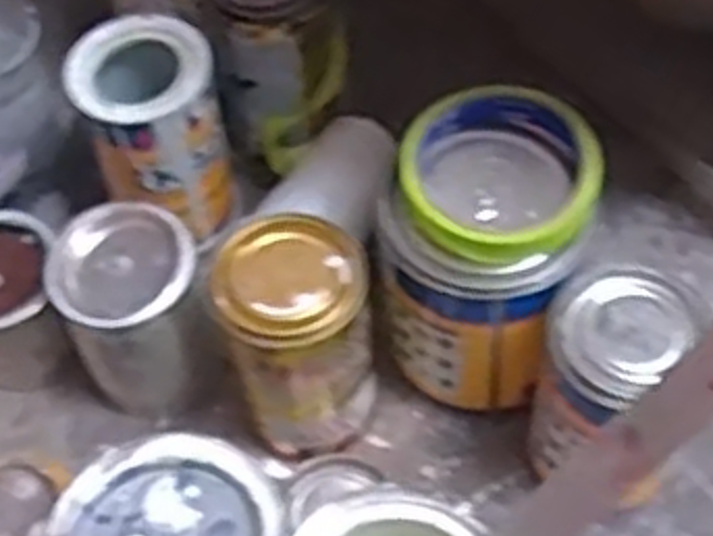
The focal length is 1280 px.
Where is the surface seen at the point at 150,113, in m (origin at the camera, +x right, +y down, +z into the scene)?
(-0.109, -0.082, 0.675)

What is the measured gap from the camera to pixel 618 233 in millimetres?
772

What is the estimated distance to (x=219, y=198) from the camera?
0.756 m

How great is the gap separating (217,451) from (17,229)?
0.715 ft

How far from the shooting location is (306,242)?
0.615m

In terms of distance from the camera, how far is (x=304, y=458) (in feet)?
2.280

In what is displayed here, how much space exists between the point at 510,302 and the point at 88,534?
0.705 ft

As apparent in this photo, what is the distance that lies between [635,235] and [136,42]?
31.5cm

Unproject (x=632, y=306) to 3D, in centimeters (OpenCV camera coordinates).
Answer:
(12.4, 1.7, 57.6)

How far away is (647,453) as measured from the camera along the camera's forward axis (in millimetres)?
465

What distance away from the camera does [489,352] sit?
0.671 metres

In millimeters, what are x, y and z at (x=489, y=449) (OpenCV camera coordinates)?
(71, 97, 696)

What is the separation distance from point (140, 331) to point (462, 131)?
7.48 inches

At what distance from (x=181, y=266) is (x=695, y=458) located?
0.289m

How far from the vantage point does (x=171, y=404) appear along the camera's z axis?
0.726 meters

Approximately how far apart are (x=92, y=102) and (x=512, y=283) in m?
0.249

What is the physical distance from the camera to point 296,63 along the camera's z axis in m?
0.721

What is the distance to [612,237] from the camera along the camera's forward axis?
772mm
